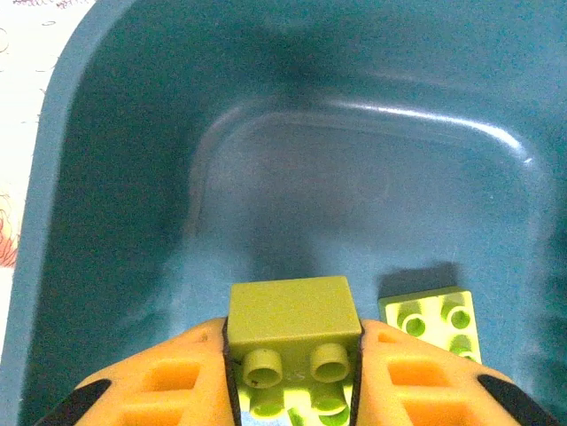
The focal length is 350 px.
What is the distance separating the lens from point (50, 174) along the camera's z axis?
6.8cm

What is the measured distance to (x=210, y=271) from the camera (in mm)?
128

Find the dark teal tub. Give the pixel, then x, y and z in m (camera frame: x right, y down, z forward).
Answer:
(115, 178), at (-0.043, -0.009, 0.087)

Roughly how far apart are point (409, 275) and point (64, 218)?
11.2 centimetres

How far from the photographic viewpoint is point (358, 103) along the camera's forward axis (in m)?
0.125

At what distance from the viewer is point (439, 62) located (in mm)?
103

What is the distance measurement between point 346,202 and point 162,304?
0.250 feet

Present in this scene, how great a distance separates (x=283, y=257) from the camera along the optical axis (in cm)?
12.9

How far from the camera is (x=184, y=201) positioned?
0.122 m

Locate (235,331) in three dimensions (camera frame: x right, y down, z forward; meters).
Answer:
(-0.012, 0.028, 0.083)

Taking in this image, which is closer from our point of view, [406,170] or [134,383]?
[134,383]

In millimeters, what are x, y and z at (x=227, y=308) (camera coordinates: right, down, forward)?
(-22, 35, 128)

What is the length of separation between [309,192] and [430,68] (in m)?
0.056

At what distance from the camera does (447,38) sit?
0.092 meters

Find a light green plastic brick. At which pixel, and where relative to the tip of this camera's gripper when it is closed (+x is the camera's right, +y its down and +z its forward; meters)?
[292,310], offset (0.000, -0.011, -0.009)

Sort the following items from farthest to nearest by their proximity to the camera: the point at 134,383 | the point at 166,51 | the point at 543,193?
the point at 543,193 → the point at 166,51 → the point at 134,383

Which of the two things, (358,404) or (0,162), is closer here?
(358,404)

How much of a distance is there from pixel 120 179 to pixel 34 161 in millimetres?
22

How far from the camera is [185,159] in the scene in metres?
0.119
